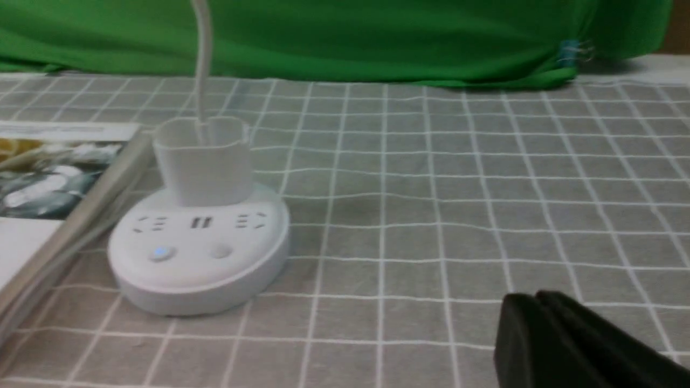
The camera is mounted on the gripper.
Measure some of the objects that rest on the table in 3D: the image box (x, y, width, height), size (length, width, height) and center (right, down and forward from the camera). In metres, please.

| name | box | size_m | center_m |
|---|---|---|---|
| white round electronic device | [108, 183, 181, 133] | [0.128, 0.107, 0.033] | [-0.108, 0.042, 0.378] |

